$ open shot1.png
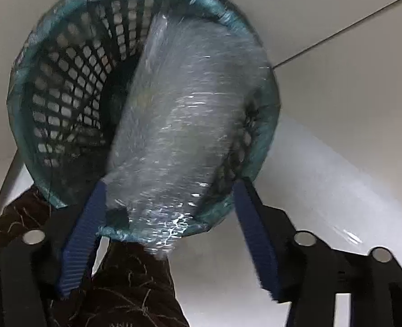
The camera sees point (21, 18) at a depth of 14.2 in.
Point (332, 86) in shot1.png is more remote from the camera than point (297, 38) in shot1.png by 2.1 in.
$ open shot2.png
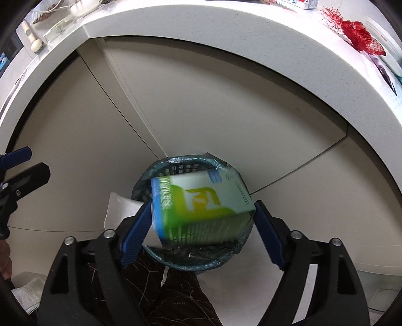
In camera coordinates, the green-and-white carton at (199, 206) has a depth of 4.0 in.
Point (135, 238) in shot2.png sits 3.0 in from the camera.
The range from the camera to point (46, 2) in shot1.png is 15.6 in.
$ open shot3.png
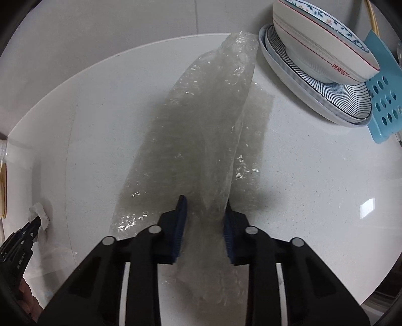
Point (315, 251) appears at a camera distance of 4.5 in.
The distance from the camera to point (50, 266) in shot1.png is 2.7 in.
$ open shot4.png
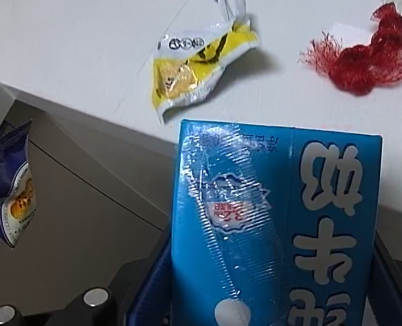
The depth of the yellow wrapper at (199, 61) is 9.0 in.
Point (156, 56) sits 10.0 in from the camera.
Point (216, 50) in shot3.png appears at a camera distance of 6.6 in.
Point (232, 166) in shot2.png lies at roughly 13.9 in from the camera.
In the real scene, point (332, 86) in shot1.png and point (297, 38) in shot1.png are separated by 3.4 in, point to point.
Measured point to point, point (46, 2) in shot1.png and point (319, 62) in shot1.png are 18.7 in apart.
